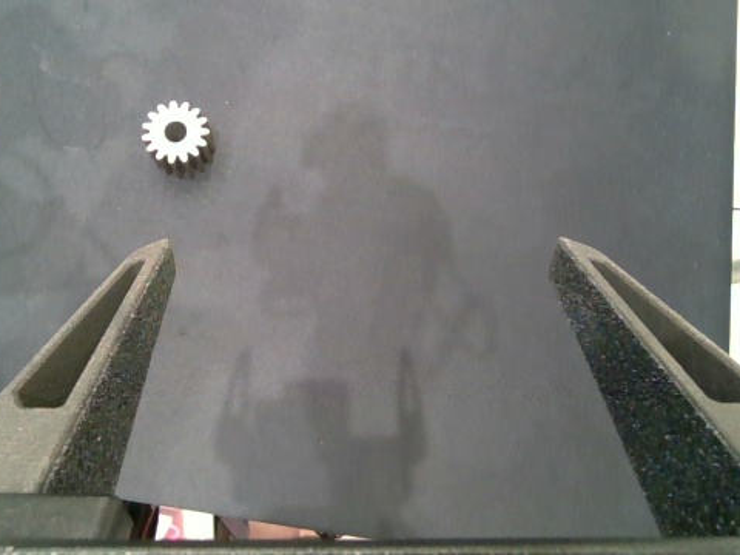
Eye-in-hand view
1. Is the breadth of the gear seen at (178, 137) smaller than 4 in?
Yes.
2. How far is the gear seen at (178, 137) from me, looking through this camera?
33.0 cm.
